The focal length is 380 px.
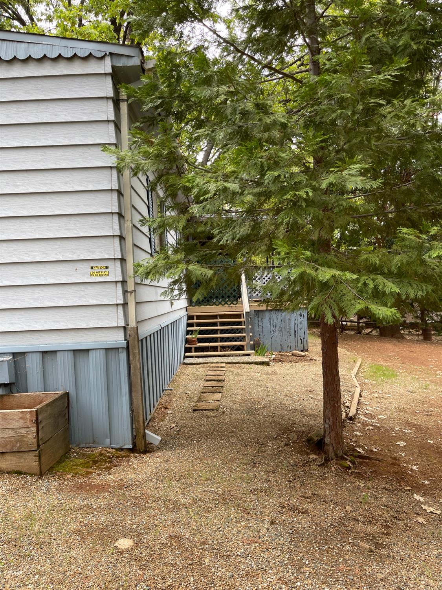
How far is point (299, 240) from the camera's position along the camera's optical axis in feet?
10.0

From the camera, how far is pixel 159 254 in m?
3.30

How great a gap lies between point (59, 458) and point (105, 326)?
4.25 ft

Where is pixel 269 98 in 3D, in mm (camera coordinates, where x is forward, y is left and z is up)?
(3145, -401, 1617)

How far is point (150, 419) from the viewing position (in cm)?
488

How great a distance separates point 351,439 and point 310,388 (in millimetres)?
2361

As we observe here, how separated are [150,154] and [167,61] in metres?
0.84

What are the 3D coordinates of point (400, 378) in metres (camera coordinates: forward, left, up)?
(7.61, -3.57, -1.67)

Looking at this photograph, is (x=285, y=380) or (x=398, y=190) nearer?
(x=398, y=190)

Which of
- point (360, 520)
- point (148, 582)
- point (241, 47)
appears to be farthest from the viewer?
point (241, 47)

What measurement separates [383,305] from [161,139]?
6.95 ft

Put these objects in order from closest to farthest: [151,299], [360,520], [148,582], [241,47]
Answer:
[148,582] → [360,520] → [241,47] → [151,299]

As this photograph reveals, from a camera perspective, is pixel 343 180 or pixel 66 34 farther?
pixel 66 34

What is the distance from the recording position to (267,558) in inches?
90.9

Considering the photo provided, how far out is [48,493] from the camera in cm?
299

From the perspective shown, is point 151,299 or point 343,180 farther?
point 151,299

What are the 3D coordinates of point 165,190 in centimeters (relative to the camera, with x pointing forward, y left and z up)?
(364, 52, 99)

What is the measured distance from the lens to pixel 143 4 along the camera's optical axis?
3.25 metres

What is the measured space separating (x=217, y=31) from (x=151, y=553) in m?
4.33

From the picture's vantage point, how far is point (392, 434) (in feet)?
15.2

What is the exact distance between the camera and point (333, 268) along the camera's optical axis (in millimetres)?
2734

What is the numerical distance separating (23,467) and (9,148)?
3.01m

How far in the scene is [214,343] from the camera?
31.2 ft
